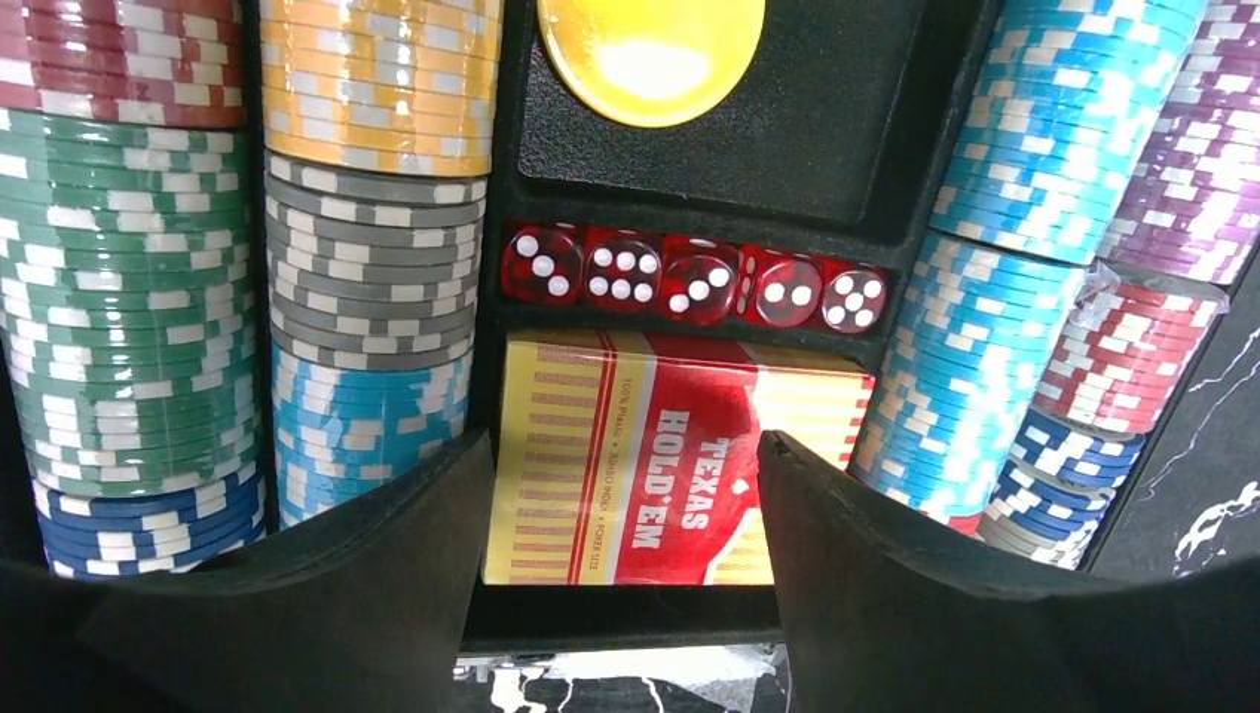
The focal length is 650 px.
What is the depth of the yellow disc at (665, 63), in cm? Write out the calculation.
Actual span ≈ 4.4 cm
Endpoints: (553, 63), (749, 63)
Apparent span = 749 - 553 = 196 px
Depth = focal length × actual span / apparent span = 650 × 4.4 / 196 = 14.6 cm
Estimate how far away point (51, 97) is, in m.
0.092
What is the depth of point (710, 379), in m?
0.151
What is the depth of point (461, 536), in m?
0.122
